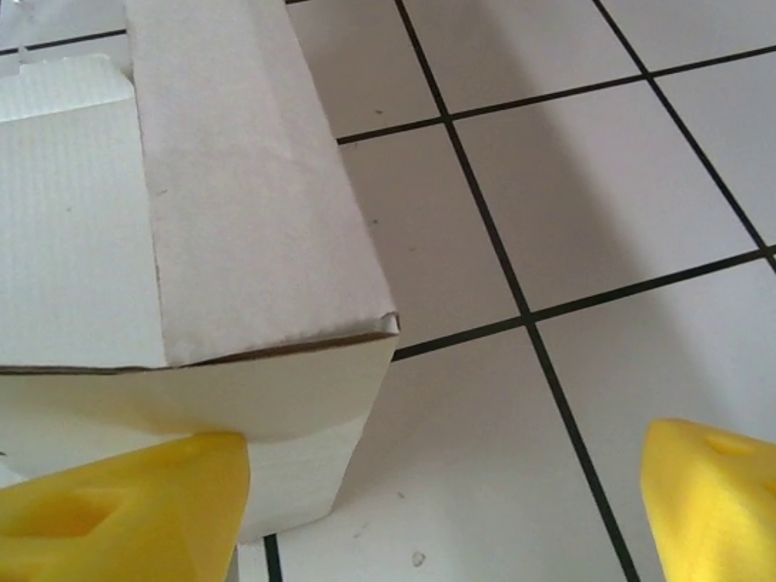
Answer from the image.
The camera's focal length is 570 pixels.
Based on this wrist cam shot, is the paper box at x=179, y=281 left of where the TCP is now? yes
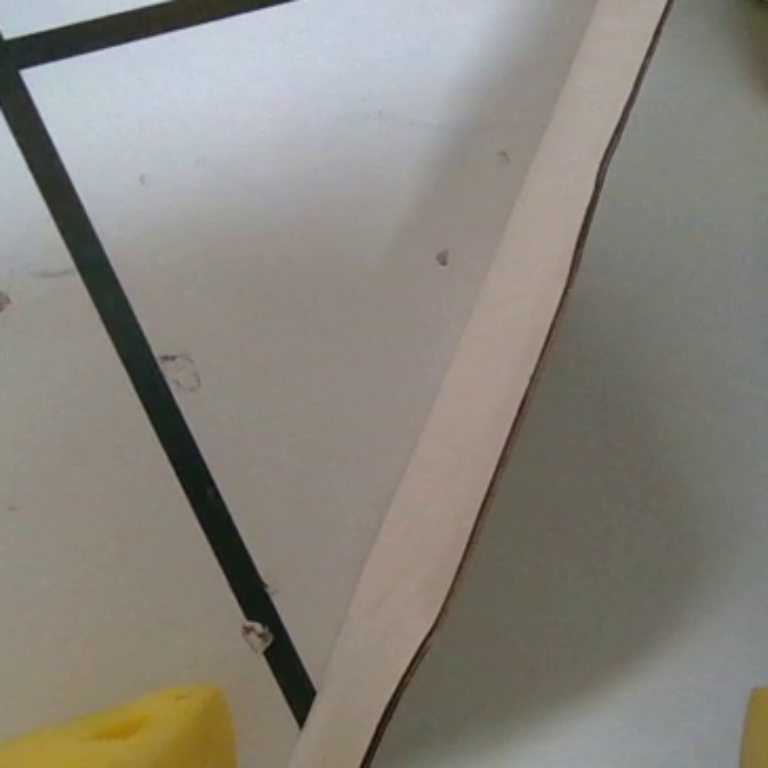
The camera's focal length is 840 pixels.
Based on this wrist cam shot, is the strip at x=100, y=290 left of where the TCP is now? yes
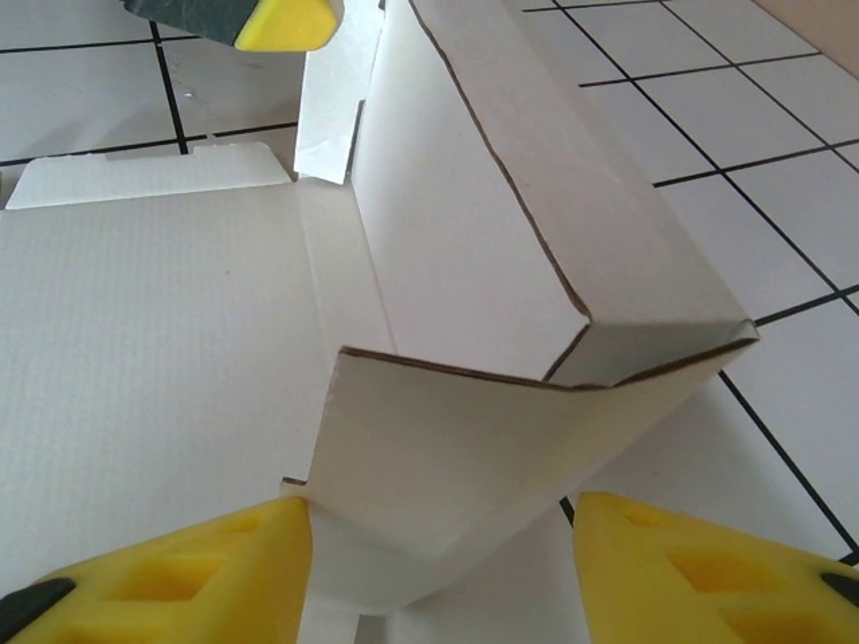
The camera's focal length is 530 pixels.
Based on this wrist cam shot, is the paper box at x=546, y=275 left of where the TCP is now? no
